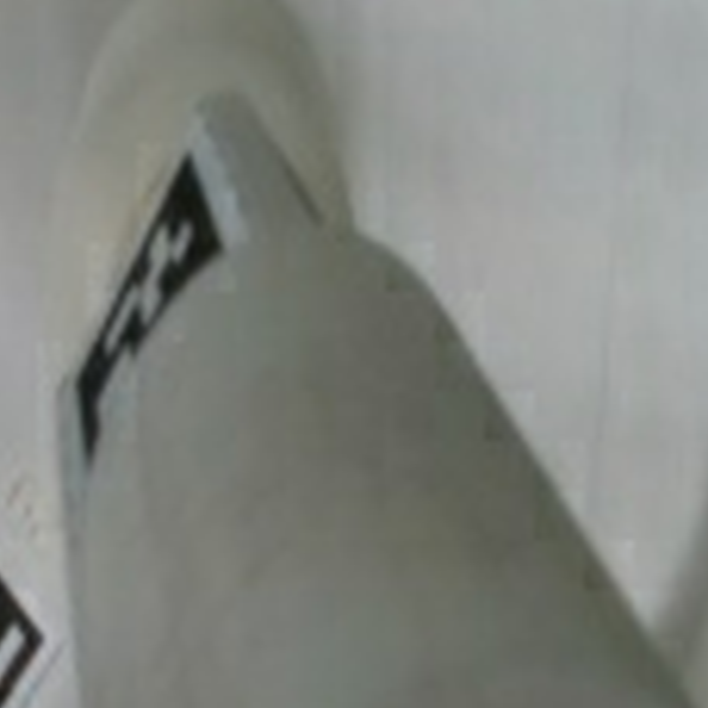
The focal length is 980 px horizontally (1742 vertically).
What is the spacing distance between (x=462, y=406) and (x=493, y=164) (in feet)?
0.275

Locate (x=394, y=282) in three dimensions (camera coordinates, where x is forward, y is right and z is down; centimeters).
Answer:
(8.6, 0.3, -0.3)

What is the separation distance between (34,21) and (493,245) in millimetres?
74

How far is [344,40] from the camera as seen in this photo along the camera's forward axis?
0.487 feet

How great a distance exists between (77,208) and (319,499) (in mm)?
83

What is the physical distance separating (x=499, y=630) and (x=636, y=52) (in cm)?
10.8

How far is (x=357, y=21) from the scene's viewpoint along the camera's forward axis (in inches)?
5.83

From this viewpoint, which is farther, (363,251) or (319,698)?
(363,251)

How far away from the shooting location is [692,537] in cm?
17.3

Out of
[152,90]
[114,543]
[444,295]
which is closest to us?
[114,543]

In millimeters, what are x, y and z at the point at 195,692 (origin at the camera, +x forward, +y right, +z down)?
(62, -10, 12)

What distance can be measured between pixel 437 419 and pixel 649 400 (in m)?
0.104

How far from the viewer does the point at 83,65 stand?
0.144 meters

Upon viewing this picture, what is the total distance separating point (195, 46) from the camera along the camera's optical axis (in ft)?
0.450

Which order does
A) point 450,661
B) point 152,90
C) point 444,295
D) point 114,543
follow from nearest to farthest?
point 450,661 → point 114,543 → point 152,90 → point 444,295

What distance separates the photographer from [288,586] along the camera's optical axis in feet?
0.202

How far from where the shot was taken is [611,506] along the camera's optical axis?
0.171m

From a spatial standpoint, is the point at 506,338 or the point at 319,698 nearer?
the point at 319,698

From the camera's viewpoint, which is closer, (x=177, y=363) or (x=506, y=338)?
(x=177, y=363)

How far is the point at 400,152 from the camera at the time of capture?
0.153 metres

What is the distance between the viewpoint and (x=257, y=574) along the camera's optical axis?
0.064 m

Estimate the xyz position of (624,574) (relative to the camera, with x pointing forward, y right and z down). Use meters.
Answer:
(0.175, 0.046, 0.021)
